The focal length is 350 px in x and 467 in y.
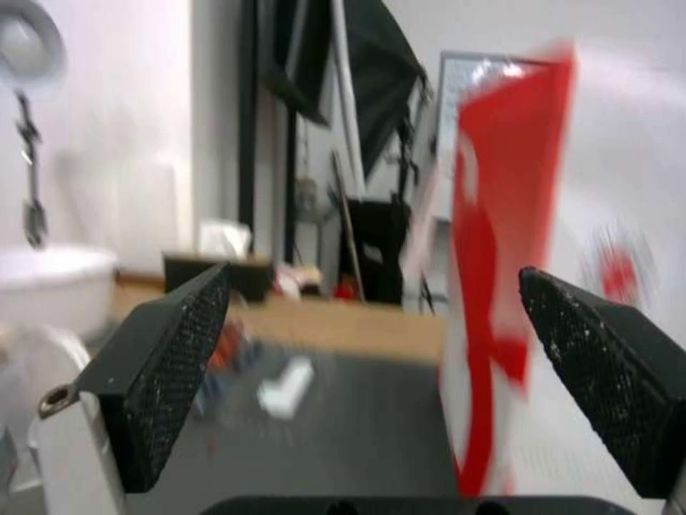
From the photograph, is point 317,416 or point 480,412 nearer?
point 480,412

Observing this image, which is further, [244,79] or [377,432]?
[244,79]

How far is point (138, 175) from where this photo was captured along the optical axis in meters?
0.839

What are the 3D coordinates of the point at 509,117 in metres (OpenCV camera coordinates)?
(0.112, -0.071, 0.231)

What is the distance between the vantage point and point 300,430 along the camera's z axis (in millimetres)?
419

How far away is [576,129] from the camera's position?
19.5cm

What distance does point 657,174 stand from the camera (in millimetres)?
194

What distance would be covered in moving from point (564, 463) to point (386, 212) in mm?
2478

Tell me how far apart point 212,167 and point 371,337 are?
592mm

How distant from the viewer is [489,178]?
25.8cm

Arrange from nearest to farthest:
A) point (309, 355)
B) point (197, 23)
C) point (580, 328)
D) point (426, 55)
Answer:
point (580, 328) < point (309, 355) < point (197, 23) < point (426, 55)

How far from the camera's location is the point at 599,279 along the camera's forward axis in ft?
0.671

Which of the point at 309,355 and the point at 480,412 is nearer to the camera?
the point at 480,412

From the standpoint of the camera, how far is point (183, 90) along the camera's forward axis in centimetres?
83.5

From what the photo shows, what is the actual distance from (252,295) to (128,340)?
724 millimetres

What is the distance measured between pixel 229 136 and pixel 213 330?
3.341 feet

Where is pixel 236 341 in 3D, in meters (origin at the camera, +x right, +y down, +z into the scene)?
(-0.173, 0.100, 0.559)

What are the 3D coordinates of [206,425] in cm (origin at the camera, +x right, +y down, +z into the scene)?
(-16.5, 15.0, 41.4)

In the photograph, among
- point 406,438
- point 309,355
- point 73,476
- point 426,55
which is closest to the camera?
point 73,476

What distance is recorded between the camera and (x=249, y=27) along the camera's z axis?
0.938 meters

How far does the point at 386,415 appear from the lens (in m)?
0.454

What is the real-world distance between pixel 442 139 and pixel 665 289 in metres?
2.373

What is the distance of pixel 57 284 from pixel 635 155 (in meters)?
0.694
